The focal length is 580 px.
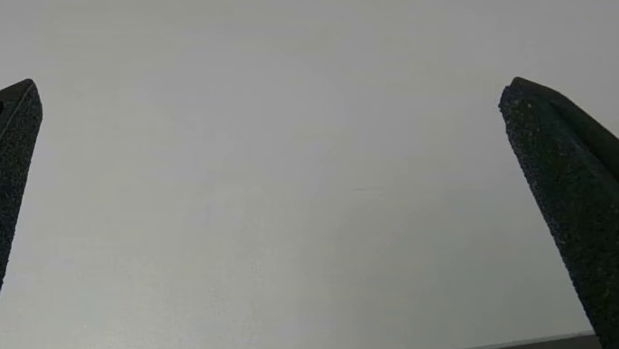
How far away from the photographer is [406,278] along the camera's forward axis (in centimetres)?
24.1

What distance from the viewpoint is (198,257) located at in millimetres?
253

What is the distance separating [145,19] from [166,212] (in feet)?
0.516

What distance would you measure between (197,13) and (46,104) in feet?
0.364

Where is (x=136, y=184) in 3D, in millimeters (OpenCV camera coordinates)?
(-85, 5, 279)

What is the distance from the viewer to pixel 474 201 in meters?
0.259

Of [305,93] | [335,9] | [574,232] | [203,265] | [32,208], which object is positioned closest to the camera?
[574,232]

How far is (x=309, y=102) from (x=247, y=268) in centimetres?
9.7

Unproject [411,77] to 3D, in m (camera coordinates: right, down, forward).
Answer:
(0.052, -0.051, 0.308)

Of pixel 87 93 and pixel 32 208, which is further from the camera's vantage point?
pixel 87 93

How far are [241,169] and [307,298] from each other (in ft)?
0.242

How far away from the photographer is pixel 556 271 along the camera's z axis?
0.237 m

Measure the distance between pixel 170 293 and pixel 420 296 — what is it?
10.0 cm

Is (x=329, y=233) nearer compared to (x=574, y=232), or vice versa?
(x=574, y=232)

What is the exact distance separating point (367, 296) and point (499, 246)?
5.6 centimetres

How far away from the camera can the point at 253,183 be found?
0.275m

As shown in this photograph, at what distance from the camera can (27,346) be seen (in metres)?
0.233

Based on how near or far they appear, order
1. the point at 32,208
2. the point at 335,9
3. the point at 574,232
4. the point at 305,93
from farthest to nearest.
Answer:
the point at 335,9 > the point at 305,93 > the point at 32,208 > the point at 574,232

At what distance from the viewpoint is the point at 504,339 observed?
223 millimetres

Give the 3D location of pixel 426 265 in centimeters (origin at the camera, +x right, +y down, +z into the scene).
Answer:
(4.5, 3.5, 24.3)

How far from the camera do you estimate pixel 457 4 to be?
13.41 inches

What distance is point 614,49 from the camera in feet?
1.008

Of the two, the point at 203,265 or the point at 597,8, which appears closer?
the point at 203,265
